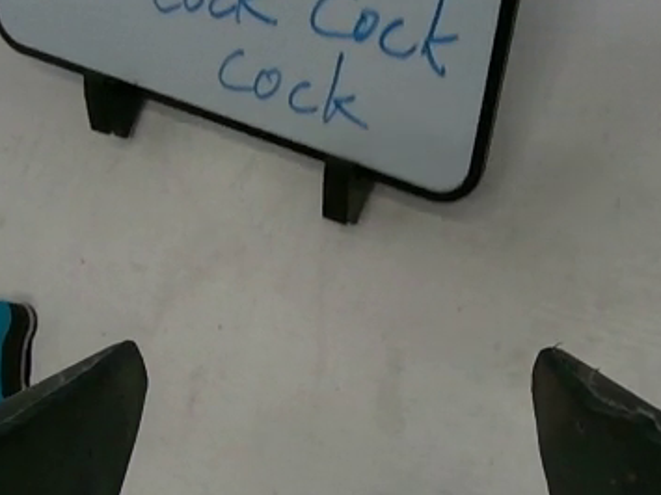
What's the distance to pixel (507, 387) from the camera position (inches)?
Around 12.3 in
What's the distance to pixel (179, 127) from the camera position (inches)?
Around 15.8 in
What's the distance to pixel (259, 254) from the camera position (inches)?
Around 14.6 in
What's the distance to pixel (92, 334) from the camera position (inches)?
Around 15.9 in
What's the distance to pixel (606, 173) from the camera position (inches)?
Around 12.3 in
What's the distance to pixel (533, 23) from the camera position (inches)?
Around 13.2 in
